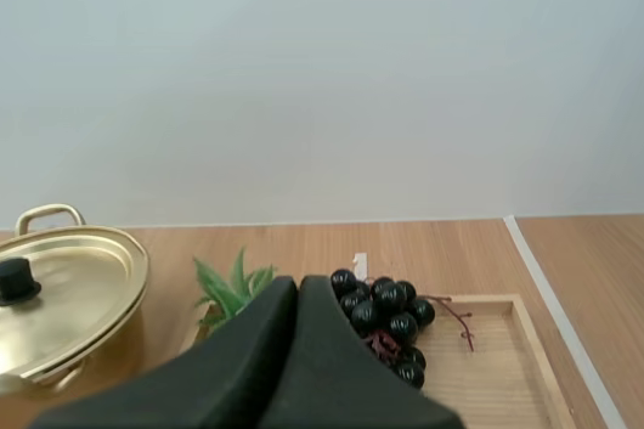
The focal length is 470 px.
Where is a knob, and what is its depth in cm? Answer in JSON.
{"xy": [11, 276], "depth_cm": 31.2}
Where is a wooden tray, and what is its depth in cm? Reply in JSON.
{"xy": [502, 388], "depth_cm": 31.7}
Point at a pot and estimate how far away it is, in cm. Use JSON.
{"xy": [51, 298], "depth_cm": 32.3}
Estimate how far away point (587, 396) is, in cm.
31.6
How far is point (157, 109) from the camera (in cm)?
47.5
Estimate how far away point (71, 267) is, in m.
0.356
